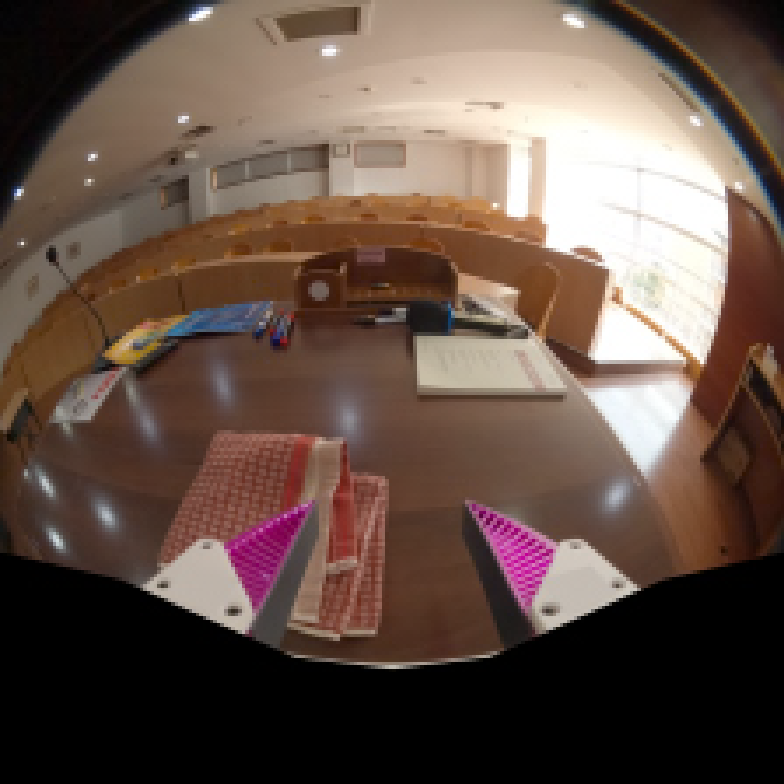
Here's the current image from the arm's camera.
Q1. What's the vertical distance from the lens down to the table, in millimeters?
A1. 281

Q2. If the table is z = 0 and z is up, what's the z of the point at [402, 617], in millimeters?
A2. 0

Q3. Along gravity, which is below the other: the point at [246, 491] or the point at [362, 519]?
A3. point at [362, 519]

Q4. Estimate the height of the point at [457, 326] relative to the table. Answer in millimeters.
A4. 18

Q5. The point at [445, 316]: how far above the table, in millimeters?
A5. 44

